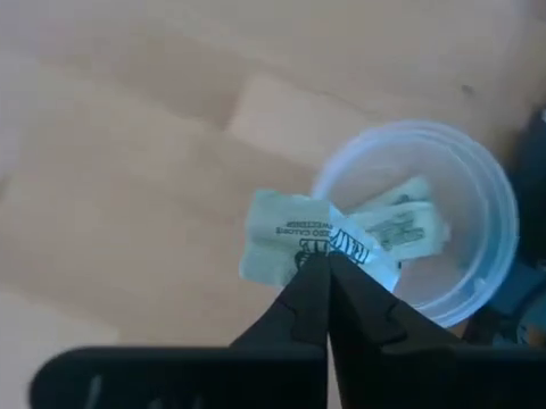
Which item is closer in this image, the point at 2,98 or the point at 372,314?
the point at 372,314

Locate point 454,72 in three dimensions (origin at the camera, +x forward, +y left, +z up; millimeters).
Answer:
(231, -117, 85)

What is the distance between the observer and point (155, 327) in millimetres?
239

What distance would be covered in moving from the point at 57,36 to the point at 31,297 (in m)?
0.160

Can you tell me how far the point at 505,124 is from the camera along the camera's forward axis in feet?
0.765

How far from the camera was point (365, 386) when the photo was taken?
6.7cm

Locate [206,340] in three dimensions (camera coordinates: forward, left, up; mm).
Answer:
(239, 42, -87)

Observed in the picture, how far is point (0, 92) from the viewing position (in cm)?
23.0

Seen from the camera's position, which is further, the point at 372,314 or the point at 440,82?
the point at 440,82

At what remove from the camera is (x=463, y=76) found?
9.11 inches

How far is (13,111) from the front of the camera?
0.231m

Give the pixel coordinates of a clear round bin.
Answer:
[488, 186]

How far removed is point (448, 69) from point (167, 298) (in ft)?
0.761

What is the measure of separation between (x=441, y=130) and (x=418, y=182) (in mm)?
49

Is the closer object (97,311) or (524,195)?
(524,195)

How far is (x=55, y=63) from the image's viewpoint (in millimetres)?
230

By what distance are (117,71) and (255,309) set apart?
17.2 centimetres

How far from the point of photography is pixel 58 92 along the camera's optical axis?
231 millimetres
